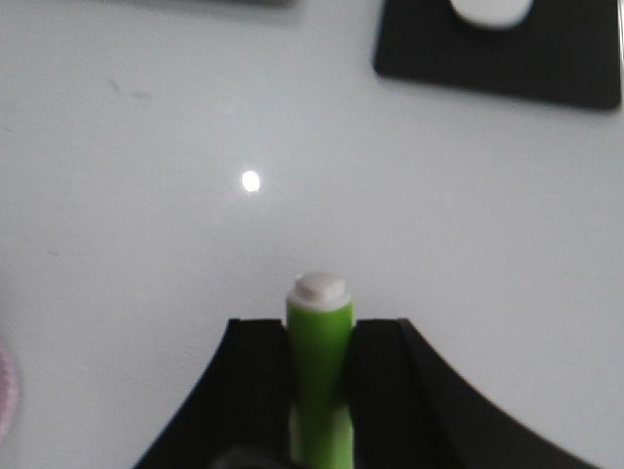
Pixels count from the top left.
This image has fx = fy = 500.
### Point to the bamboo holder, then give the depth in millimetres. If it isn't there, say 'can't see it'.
can't see it

### Which one is more distant from the lens: the point at [24, 274] or the point at [271, 360]?
the point at [24, 274]

### In the actual world, the point at [232, 87] is how far from the point at [246, 193]?
about 90 millimetres

### quick q: the smooth plastic lime green marker at [320, 383] under 45 millimetres from the cam? (yes/no)
If it isn't there, say 'can't see it'.
no

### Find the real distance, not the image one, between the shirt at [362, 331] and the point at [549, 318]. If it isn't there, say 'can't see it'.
can't see it

